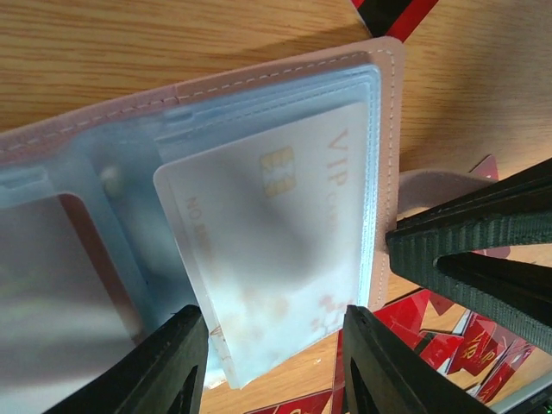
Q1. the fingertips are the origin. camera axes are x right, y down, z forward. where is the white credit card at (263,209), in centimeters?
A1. (-0.3, -3.3, -1.0)

